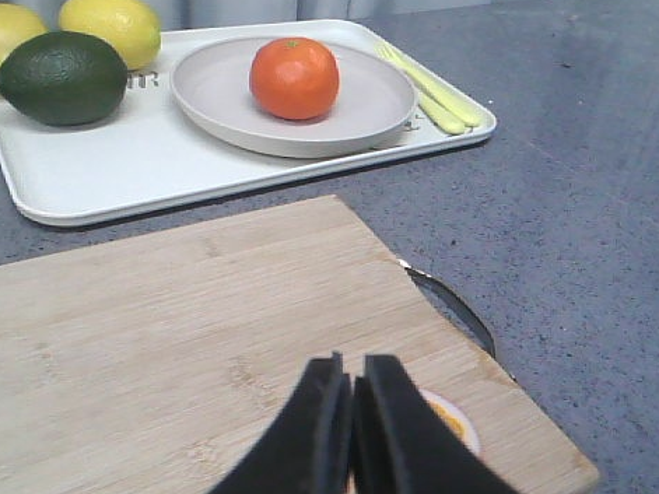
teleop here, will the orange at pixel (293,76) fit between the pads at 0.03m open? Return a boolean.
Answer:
false
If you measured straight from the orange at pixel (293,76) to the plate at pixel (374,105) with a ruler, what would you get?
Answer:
0.104m
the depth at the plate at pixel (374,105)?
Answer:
0.600m
